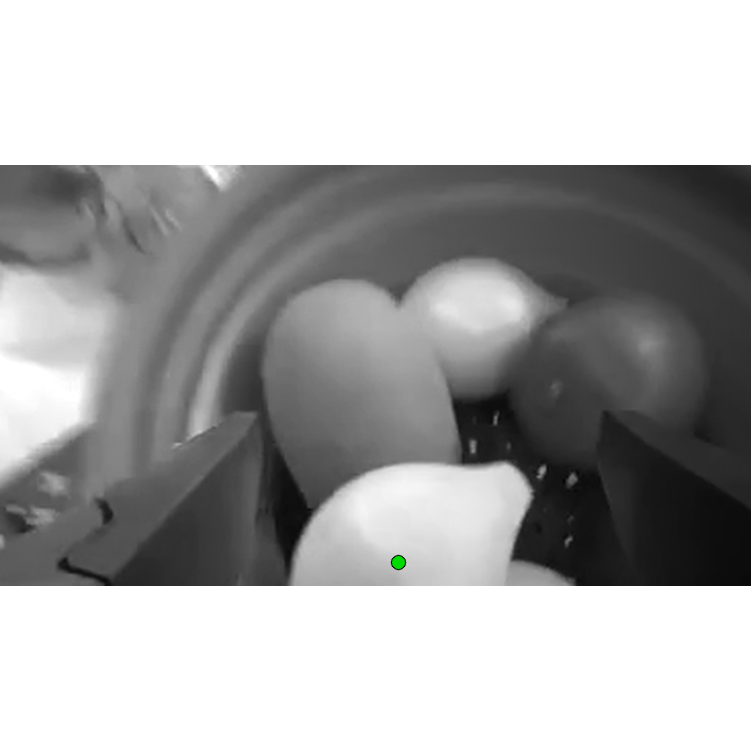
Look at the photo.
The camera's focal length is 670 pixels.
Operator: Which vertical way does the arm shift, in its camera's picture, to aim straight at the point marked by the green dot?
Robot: Down in the wrist-cam view.
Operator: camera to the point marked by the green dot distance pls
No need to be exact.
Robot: I'd say 5 in.
